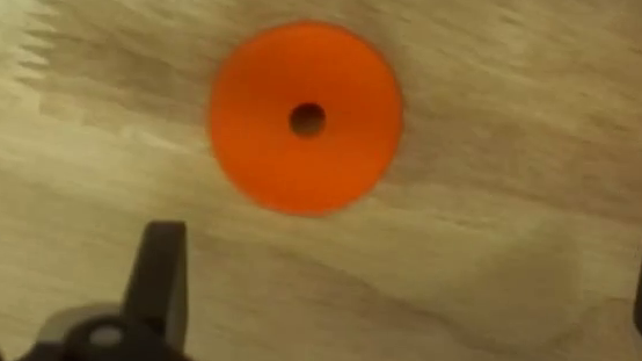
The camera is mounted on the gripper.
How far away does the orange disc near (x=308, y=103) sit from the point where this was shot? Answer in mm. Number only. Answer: 162
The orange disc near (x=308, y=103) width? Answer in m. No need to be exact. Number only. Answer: 0.04
